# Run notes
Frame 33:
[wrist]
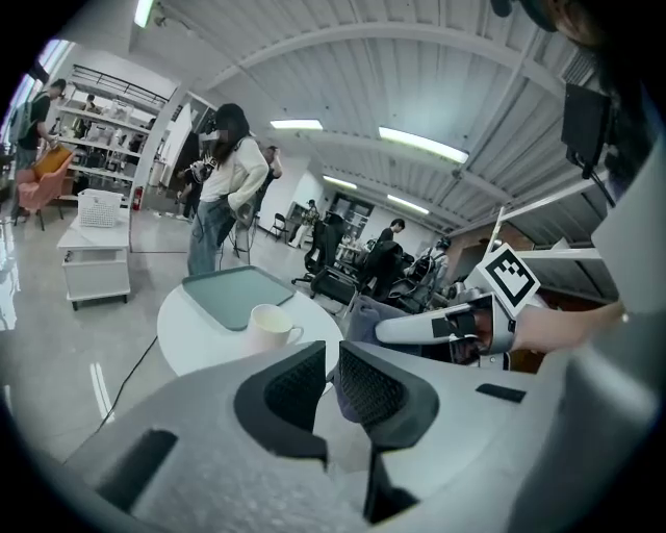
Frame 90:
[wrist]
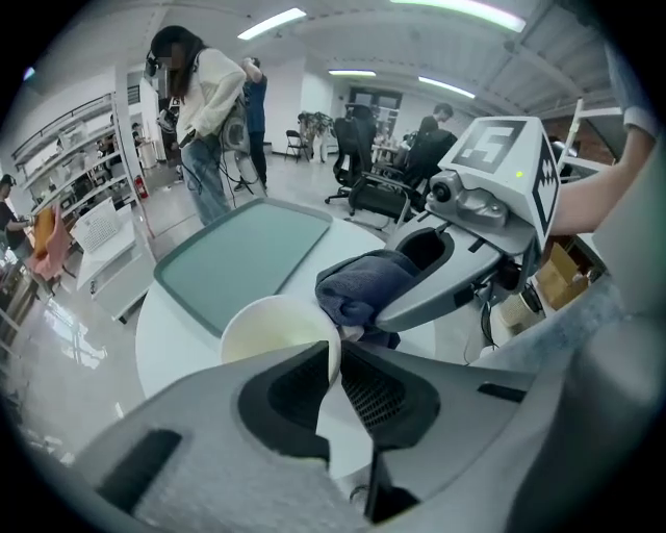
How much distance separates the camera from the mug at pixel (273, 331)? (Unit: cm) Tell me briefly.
It's about 12 centimeters away.
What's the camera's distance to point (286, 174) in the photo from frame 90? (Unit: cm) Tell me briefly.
About 250 centimeters from the camera.
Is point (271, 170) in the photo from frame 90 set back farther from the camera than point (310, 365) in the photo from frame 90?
yes
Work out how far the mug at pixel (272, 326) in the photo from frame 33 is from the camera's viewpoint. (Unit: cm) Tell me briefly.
31 centimeters or so.
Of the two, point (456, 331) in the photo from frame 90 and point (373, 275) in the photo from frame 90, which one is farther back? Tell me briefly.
Farther: point (456, 331) in the photo from frame 90
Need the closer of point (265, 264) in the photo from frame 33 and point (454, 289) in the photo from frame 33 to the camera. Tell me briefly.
Point (454, 289) in the photo from frame 33, by the look of it.
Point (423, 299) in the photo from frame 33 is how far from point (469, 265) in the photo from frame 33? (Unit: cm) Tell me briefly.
Looks like 95 centimeters.
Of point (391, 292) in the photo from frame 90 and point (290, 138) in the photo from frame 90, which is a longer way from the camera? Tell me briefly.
The farther one is point (290, 138) in the photo from frame 90.
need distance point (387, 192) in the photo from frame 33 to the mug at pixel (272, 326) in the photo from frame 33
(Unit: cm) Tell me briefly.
425 centimeters or so.
